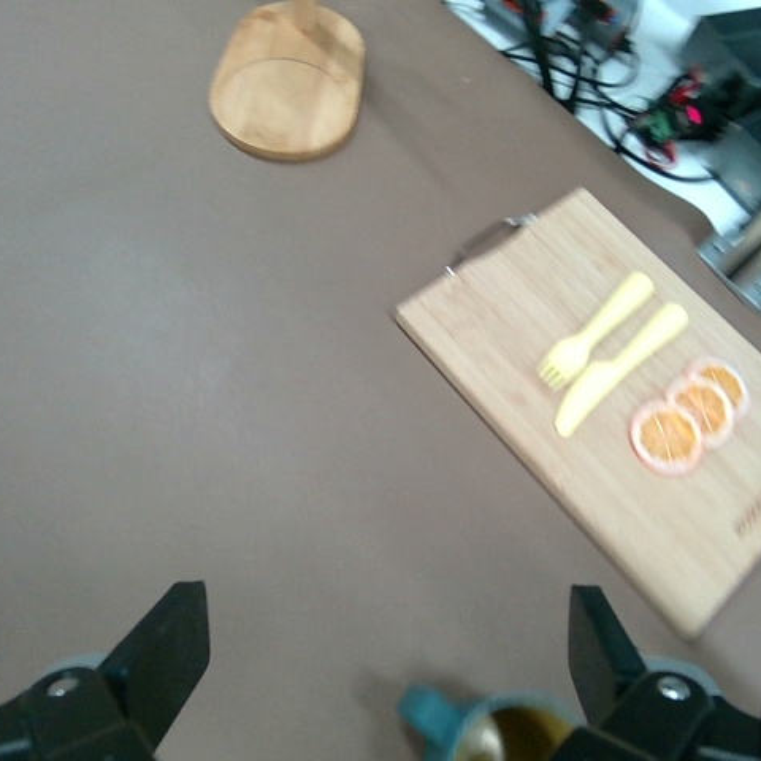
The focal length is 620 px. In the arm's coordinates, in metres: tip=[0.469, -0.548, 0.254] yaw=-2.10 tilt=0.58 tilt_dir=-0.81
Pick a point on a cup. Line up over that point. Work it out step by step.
Cup: pixel (525, 725)
Where the gripper would land: (342, 665)
Gap right in the image ~ 0.098 m
Gap up in the image ~ -0.034 m
Image right, in the arm's axes = (cos(yaw), sin(yaw)) = (cos(-2.10), sin(-2.10)) = (-0.505, -0.863)
Image up, in the arm's axes = (-sin(yaw), cos(yaw)) = (0.863, -0.505)
Move = gap right * image right + gap up * image up = 0.098 * (-0.505, -0.863) + (-0.034) * (0.863, -0.505) = (-0.079, -0.067) m
Target = tip + move = (0.469, -0.548) + (-0.079, -0.067) = (0.390, -0.615) m
Length of the move = sqrt((-0.079)**2 + (-0.067)**2) = 0.104 m
Lined up to begin with (within 0.02 m)? 0.104 >= 0.02, so no
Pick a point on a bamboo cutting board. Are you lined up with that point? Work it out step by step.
Bamboo cutting board: pixel (687, 535)
Where the gripper would land: (342, 665)
Gap right in the image ~ 0.253 m
Gap up in the image ~ 0.087 m
Image right, in the arm's axes = (cos(yaw), sin(yaw)) = (cos(-2.10), sin(-2.10)) = (-0.505, -0.863)
Image up, in the arm's axes = (-sin(yaw), cos(yaw)) = (0.863, -0.505)
Move = gap right * image right + gap up * image up = 0.253 * (-0.505, -0.863) + 0.087 * (0.863, -0.505) = (-0.053, -0.262) m
Target = tip + move = (0.469, -0.548) + (-0.053, -0.262) = (0.416, -0.810) m
Length of the move = sqrt((-0.053)**2 + (-0.262)**2) = 0.267 m
Lined up (within 0.02 m)? 0.267 >= 0.02, so no
